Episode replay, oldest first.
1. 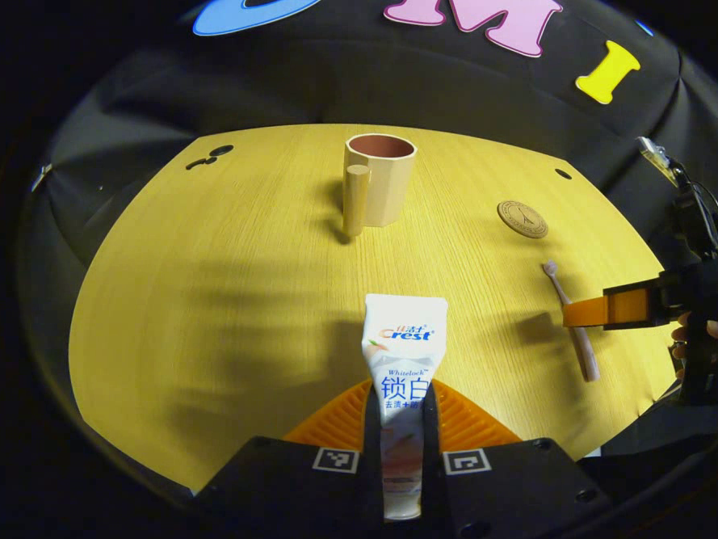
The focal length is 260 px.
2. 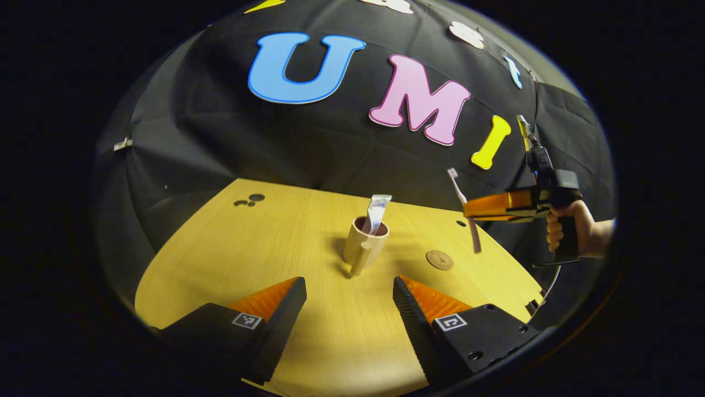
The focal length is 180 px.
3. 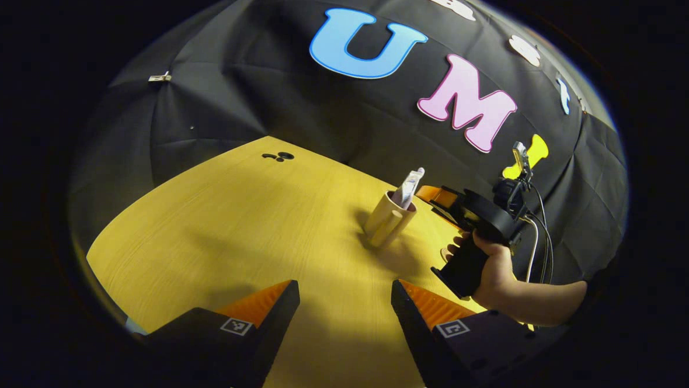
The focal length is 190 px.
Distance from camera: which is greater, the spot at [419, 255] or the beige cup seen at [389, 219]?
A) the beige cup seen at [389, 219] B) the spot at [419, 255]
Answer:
B
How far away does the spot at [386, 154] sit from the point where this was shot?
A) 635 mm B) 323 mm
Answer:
A
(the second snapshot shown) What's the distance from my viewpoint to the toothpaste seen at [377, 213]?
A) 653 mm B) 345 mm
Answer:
B
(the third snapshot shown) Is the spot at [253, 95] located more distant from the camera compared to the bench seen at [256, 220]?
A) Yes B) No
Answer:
A
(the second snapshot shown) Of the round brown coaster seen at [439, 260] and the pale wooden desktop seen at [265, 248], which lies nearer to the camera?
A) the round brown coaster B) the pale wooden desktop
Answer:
B
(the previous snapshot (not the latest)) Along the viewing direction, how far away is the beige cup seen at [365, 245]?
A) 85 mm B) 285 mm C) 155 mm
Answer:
B
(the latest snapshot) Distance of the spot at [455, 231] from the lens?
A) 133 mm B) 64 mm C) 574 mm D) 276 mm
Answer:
C
